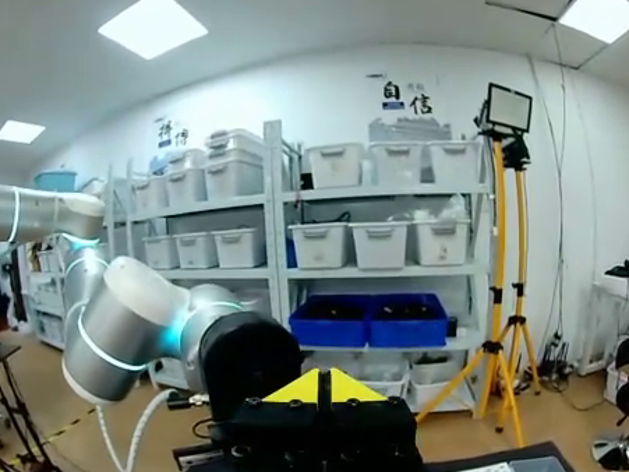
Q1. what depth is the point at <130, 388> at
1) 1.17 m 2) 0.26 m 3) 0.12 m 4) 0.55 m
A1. 2

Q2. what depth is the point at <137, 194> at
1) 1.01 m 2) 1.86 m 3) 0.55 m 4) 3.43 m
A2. 2

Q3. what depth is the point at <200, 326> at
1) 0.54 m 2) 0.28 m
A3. 2

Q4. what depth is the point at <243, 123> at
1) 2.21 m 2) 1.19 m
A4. 1

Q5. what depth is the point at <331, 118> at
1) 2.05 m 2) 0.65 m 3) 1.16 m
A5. 1

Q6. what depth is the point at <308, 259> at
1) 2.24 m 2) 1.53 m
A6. 2

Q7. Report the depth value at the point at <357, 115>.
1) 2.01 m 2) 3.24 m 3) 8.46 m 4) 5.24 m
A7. 1

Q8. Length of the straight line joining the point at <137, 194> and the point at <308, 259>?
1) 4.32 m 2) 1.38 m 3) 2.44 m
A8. 2

